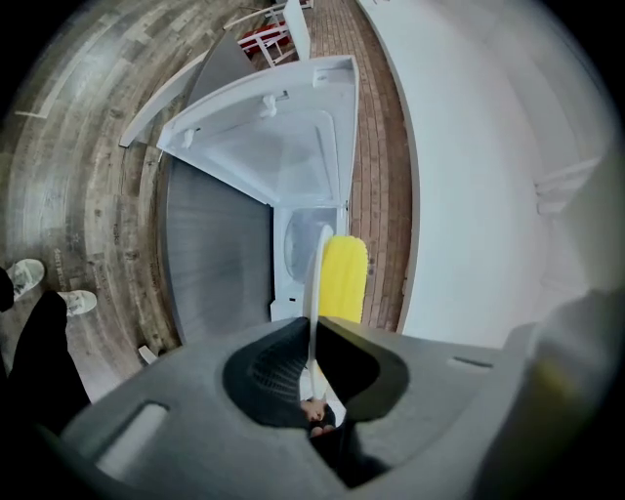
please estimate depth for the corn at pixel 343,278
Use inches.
5.6 inches
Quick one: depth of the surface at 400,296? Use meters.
0.889 meters
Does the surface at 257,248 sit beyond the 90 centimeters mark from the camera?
No
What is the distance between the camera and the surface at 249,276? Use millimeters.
388 millimeters
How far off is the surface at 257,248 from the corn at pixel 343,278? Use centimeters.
34.2 centimeters
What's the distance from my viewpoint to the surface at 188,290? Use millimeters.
209 millimeters
